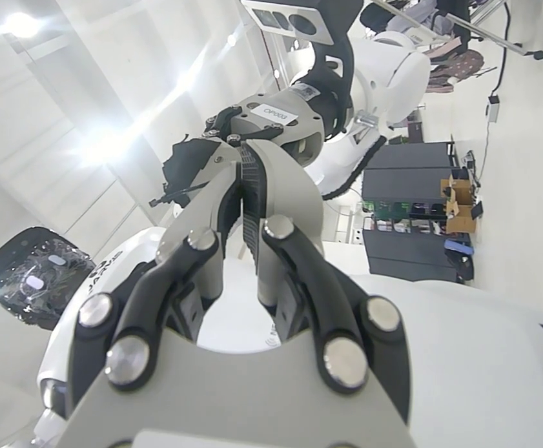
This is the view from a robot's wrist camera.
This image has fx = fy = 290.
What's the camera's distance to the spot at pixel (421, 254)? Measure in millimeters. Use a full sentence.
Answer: From the lens, the spot at pixel (421, 254) is about 4722 millimeters away.
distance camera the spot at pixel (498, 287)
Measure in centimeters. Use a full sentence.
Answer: The spot at pixel (498, 287) is at a depth of 341.3 centimeters.
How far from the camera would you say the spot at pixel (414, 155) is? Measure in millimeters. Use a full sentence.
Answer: The spot at pixel (414, 155) sits 4514 millimeters from the camera.
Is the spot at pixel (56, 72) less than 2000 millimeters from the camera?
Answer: No.
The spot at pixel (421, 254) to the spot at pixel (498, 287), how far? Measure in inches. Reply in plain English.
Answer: Straight-line distance, the spot at pixel (421, 254) to the spot at pixel (498, 287): 52.3 inches.
